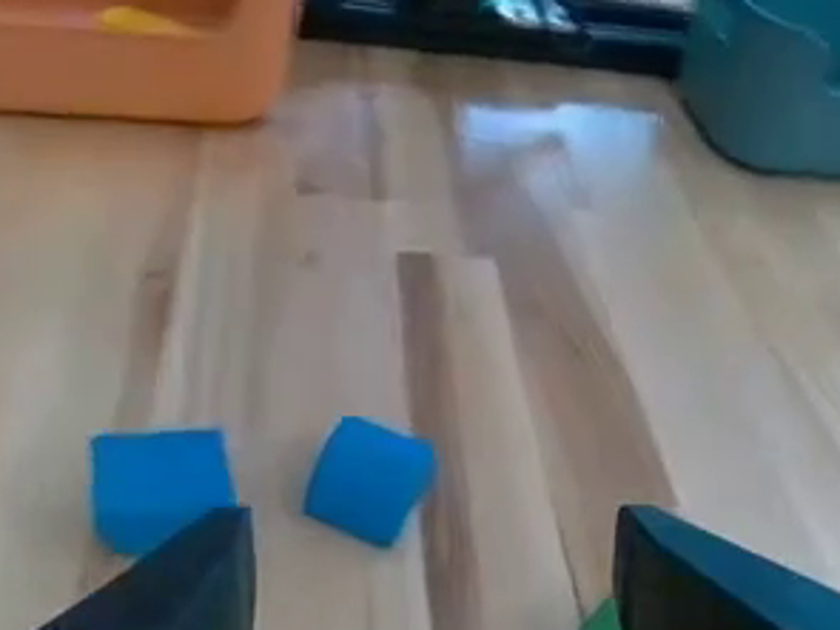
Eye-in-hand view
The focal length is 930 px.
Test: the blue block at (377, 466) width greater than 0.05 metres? No
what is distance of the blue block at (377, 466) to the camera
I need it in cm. Approximately 28.0 centimetres
